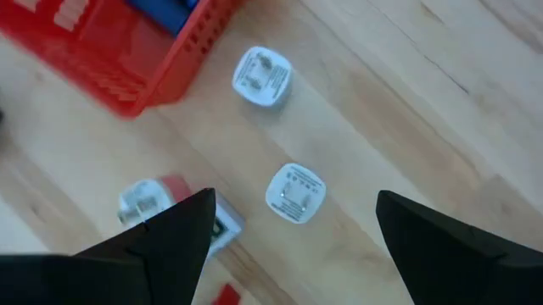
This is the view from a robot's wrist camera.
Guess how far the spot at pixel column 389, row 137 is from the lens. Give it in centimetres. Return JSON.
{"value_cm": 18.0}
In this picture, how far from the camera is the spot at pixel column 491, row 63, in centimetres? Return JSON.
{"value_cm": 17.4}
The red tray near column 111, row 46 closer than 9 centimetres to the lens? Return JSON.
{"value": false}
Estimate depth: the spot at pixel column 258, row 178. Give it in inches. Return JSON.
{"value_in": 7.4}
